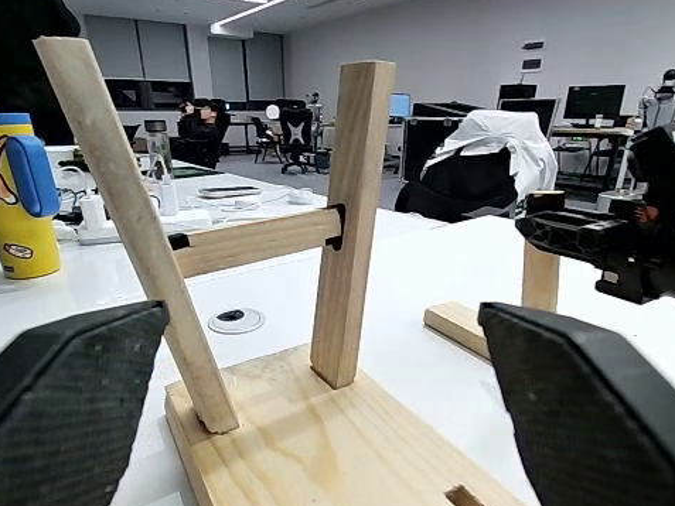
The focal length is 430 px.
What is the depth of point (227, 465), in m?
0.23
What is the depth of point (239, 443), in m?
0.25
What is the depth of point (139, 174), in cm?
19.9
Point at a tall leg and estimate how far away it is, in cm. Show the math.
Pixel: (367, 84)
Endpoints: (329, 383), (369, 63)
Span in pixels = sqrt((369 - 329)**2 + (383 - 63)**2) = 322 px
Real span ~ 20.5 cm
Distance = focal length * real span / span in pixels = 430 * 20.5 / 322 = 27.4 cm
